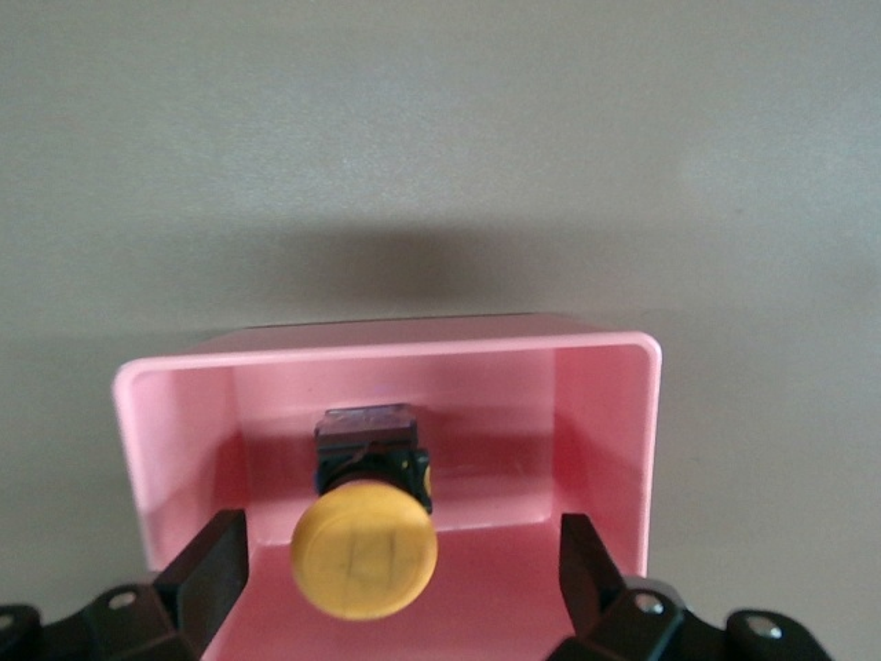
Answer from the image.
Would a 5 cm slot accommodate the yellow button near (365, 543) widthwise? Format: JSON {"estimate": true}
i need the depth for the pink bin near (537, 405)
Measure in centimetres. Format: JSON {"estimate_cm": 21.9}
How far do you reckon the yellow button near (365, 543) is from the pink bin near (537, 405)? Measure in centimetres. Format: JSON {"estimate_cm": 10.5}
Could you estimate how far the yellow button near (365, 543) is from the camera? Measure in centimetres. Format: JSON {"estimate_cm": 13.5}
